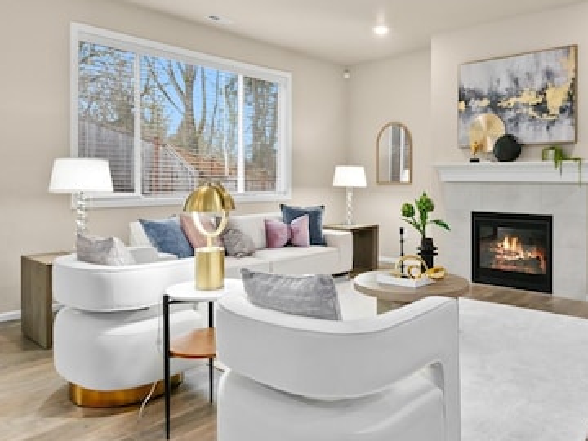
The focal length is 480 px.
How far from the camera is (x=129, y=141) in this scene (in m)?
4.79

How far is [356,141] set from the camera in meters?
6.83

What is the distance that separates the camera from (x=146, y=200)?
4.89 metres

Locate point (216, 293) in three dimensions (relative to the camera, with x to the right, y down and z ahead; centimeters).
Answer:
(-34, 32, 230)

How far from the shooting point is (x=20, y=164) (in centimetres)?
417

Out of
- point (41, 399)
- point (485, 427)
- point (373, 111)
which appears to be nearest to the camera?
point (485, 427)

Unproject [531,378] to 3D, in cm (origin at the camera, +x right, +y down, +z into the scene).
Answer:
(135, 89, 264)

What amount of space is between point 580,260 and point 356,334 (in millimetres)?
3822

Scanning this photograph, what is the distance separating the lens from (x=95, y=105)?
4.56 meters

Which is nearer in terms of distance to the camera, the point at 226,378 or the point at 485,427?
the point at 226,378

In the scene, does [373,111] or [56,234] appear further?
[373,111]

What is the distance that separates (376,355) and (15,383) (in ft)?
7.99

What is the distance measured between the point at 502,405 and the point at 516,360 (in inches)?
26.0

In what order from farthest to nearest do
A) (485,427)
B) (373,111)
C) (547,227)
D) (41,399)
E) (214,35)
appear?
1. (373,111)
2. (214,35)
3. (547,227)
4. (41,399)
5. (485,427)

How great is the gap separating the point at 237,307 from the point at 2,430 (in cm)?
154

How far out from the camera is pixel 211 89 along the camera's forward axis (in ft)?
17.8

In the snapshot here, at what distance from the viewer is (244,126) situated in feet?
19.0

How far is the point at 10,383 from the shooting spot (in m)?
3.00

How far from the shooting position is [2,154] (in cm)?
408

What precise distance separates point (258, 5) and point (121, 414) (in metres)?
3.60

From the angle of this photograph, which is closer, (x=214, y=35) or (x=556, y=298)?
(x=556, y=298)

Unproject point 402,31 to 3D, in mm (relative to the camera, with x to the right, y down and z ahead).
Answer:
(1245, -2160, 5211)

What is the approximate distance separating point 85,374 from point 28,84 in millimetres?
2703
